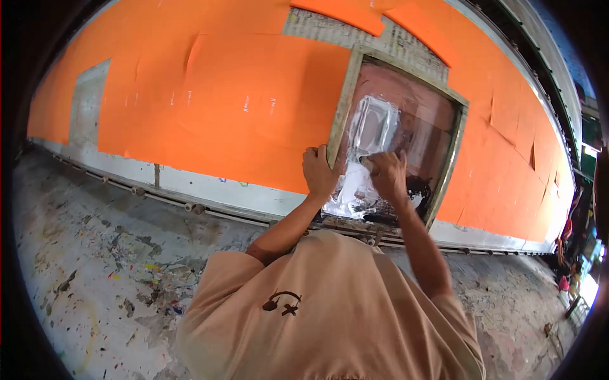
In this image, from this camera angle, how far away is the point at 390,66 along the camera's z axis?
0.460m

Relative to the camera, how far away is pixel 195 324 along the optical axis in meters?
0.149

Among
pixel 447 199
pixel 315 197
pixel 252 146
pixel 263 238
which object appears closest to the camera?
pixel 263 238

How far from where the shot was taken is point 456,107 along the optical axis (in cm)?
48.8

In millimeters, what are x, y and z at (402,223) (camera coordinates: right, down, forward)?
(220, 68, 430)

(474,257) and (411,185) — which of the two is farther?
(474,257)

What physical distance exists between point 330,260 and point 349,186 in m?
0.330

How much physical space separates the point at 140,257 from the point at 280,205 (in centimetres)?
86.9

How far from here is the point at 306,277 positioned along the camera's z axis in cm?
26.9

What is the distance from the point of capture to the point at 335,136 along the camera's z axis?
0.508 metres

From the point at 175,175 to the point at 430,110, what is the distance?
90.7 cm

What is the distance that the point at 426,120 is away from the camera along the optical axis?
0.526m

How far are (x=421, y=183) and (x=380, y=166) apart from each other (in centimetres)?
26.1

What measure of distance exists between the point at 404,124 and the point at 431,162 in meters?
0.171

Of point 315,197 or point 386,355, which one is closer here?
point 386,355

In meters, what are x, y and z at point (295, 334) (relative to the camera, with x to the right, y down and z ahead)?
(-0.017, 0.148, 0.168)

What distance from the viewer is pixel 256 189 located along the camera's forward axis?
595mm

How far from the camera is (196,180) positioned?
1.883ft

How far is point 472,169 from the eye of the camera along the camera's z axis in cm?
58.9

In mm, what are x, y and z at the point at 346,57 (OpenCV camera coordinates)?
(107, -417, 477)

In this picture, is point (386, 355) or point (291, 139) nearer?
point (386, 355)

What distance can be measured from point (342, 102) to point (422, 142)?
1.022 ft

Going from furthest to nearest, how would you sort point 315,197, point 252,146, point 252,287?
point 252,146, point 315,197, point 252,287
